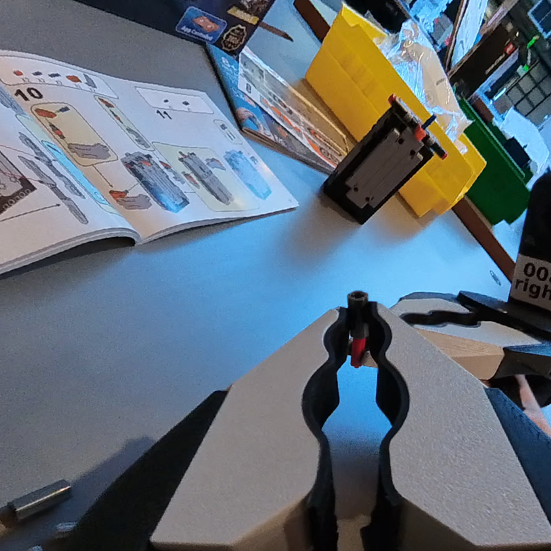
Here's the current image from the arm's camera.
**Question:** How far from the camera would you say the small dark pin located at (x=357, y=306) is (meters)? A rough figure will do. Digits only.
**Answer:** 0.13

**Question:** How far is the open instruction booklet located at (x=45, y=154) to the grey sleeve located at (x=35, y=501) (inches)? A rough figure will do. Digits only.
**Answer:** 6

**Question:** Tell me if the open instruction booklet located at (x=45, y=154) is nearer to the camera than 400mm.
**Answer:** yes

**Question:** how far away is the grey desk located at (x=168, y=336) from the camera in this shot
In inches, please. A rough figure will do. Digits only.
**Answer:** 9

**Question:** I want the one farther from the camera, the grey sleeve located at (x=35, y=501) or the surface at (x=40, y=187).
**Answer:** surface at (x=40, y=187)

